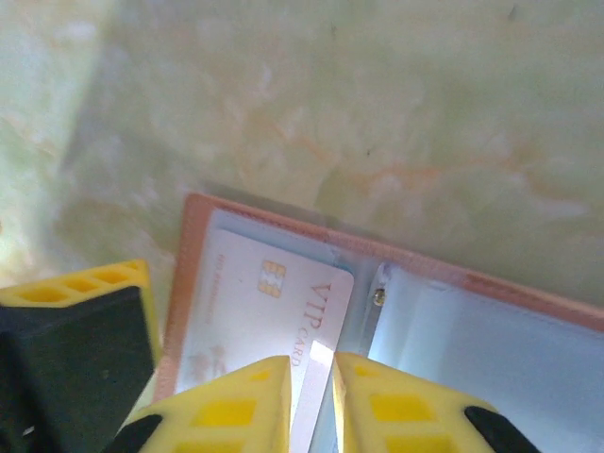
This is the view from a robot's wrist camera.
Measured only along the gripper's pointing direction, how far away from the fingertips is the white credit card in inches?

1.4 in

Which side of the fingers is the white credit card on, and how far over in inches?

left by 0.6 in

